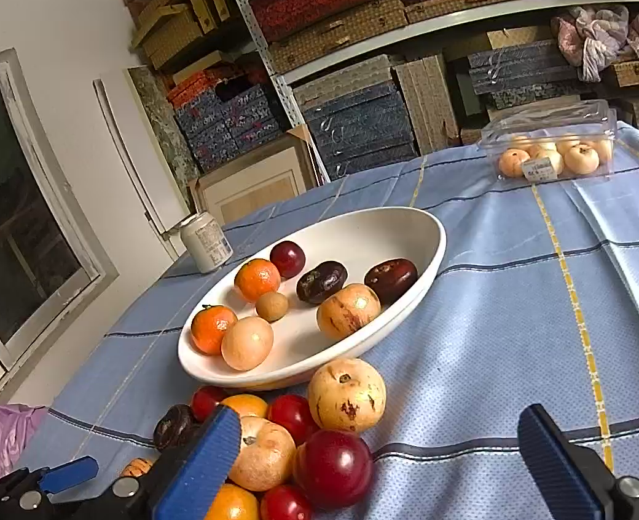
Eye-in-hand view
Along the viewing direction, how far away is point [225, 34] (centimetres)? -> I'd say 153.7 cm.
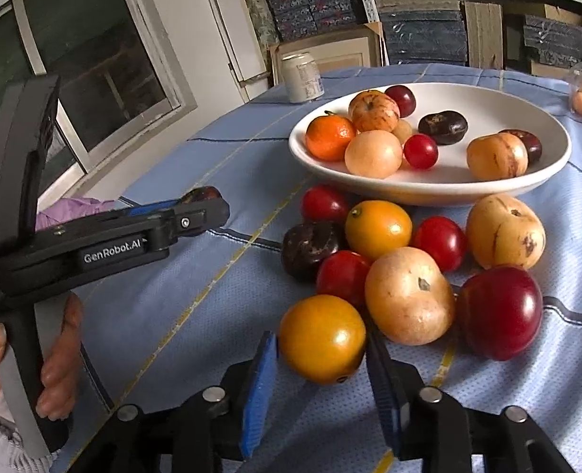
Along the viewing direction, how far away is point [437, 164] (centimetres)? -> I'd say 20.9 cm.
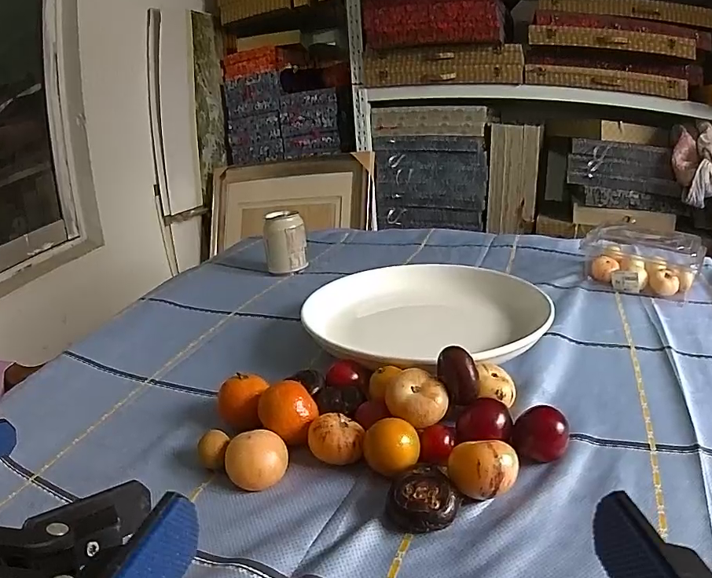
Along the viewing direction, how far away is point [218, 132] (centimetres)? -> I'd say 188.4 cm.
